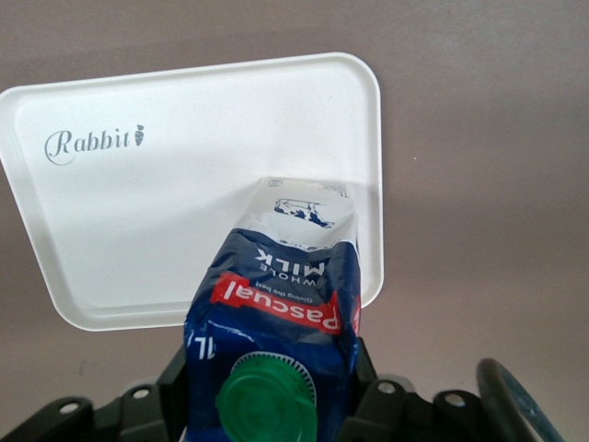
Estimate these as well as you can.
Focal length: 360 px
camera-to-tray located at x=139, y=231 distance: 31.6 cm
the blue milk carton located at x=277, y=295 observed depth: 14.4 cm
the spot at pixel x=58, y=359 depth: 36.5 cm
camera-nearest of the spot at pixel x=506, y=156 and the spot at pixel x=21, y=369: The spot at pixel x=506, y=156
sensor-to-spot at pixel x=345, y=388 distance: 12.0 cm
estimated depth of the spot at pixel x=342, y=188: 28.0 cm
